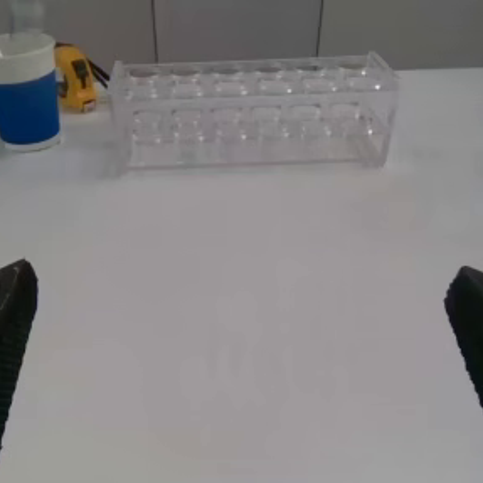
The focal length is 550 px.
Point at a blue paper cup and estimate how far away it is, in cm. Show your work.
Pixel: (15, 76)
Edges: (9, 35), (19, 151)
Size in pixels = sqrt((19 - 9)^2 + (151 - 35)^2) = 116 px
Physical size: about 10.1 cm
Distance from the camera = focal length * physical size / size in pixels = 550 * 10.1 / 116 = 47.9 cm
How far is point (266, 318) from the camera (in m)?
0.333
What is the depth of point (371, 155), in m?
0.477
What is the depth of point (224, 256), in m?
0.383
